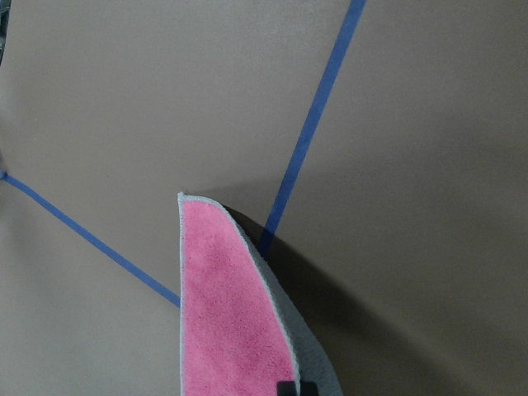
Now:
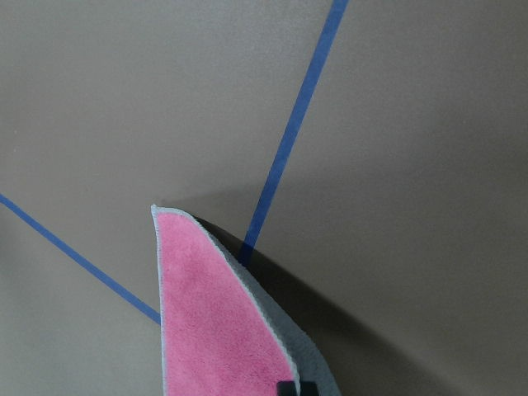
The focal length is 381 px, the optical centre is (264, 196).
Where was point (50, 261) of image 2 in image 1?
[73, 247]
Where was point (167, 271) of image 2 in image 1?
[188, 256]
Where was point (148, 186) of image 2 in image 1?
[171, 176]
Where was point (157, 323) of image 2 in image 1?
[178, 308]
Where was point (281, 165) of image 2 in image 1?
[301, 155]
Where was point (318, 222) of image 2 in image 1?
[336, 210]
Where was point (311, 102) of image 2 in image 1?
[331, 95]
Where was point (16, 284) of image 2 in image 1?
[39, 270]
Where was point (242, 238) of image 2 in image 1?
[263, 224]
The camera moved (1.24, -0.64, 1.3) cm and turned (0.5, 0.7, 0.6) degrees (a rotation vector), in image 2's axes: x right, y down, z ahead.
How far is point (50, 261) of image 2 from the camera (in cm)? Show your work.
Same point in image 1: (73, 247)
Lens distortion: small
Corrected for the turn = (73, 247) rotated by (-0.5, -0.7, -0.6) degrees = (67, 253)
Shift in x = 67 − 50 = 17 px
Pixels from centre = 67 − 264 = -197 px
Depth = (focal length × move right − pixels from centre × move ahead) / shift = (381 × 1.24 − (-197) × 1.3) / 17 = (472.44 − (-256.1)) / 17 = 728.54 / 17 = 42.9 cm
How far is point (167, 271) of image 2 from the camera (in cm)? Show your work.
Same point in image 1: (188, 256)
Lens distortion: small
Corrected for the turn = (188, 256) rotated by (-0.5, -0.7, -0.6) degrees = (184, 260)
Shift in x = 184 − 167 = 17 px
Pixels from centre = 184 − 264 = -80 px
Depth = (focal length × move right − pixels from centre × move ahead) / shift = (381 × 1.24 − (-80) × 1.3) / 17 = (472.44 − (-104)) / 17 = 576.44 / 17 = 33.9 cm
